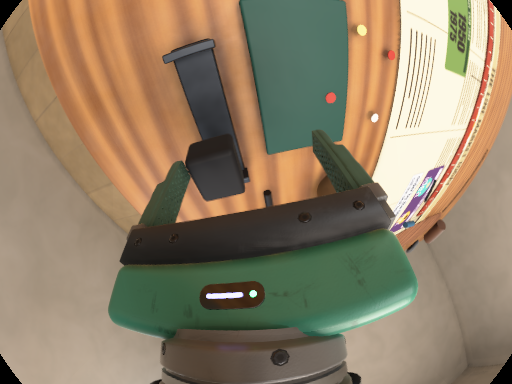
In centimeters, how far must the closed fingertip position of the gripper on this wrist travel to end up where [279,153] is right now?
14.8

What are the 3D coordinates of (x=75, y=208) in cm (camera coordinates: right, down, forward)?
(-145.9, 13.3, 95.5)

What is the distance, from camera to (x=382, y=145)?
0.298 metres

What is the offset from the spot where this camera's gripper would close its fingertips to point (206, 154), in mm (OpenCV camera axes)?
(-34, 0, -3)

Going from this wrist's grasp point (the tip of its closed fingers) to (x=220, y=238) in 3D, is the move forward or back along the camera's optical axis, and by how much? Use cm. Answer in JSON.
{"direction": "back", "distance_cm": 8.8}

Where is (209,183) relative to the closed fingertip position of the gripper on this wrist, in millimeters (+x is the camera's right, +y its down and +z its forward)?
(-35, 24, 15)

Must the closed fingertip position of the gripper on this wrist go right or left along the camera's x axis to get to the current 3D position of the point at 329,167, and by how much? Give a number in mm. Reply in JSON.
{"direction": "right", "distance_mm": 56}

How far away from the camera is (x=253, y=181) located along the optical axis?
323mm

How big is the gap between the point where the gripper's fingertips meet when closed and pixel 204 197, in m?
0.064

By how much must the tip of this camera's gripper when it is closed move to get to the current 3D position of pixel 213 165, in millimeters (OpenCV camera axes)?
(-28, 9, 1)

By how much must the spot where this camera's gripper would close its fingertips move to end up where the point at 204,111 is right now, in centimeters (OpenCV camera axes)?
(-5.3, -6.4, 4.7)

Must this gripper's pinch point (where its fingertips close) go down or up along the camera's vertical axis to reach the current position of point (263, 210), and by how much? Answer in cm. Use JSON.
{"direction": "down", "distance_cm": 3.8}

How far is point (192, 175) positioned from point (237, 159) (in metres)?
0.043

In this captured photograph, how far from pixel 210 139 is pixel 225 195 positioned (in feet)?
0.185

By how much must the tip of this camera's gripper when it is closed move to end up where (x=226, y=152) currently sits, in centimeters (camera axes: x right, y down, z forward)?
(-1.6, -0.1, -0.4)

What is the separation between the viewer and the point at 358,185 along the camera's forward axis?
3.21 inches

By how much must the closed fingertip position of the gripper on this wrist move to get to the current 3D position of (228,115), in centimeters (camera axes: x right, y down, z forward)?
(-2.6, -6.1, 5.7)

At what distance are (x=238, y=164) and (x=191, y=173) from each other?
0.140 ft

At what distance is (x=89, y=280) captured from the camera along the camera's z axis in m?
0.896

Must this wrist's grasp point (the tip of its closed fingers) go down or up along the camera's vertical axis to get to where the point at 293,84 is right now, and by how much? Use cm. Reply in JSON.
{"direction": "up", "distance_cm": 10.2}
